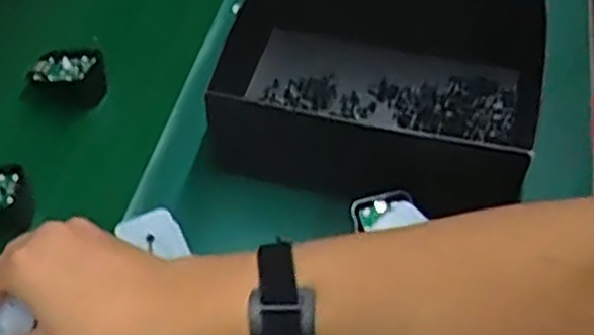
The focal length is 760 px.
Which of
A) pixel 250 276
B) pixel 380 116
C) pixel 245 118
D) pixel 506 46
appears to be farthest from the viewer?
pixel 506 46

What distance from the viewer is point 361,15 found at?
690 millimetres

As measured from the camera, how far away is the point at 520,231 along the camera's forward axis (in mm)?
390

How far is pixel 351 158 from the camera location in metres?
0.566

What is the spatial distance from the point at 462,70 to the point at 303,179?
8.46 inches

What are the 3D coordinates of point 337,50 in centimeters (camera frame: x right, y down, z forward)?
(3.7, -10.7, 70.0)

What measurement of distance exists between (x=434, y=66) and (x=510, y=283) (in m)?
0.363

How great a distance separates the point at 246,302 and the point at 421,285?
0.094m

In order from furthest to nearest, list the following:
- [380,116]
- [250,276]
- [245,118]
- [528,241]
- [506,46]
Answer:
[506,46] > [380,116] > [245,118] > [250,276] > [528,241]

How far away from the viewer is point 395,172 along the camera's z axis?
56.6cm

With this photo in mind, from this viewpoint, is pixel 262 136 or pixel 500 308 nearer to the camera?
pixel 500 308

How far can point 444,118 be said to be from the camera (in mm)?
643

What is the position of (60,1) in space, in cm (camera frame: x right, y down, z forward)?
(-44.9, -31.5, 142.8)

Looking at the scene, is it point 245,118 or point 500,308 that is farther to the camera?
point 245,118

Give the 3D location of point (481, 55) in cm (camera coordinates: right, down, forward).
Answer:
(17.6, -10.7, 74.1)

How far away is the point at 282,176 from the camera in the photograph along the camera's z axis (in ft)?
1.955

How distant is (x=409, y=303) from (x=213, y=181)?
0.243 metres

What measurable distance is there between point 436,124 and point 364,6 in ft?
0.421

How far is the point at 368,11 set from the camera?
68.7 centimetres

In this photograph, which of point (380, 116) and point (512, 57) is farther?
point (512, 57)

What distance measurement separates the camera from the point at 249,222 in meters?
0.586

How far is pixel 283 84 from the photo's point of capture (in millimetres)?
693

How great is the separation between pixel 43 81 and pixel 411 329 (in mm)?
412
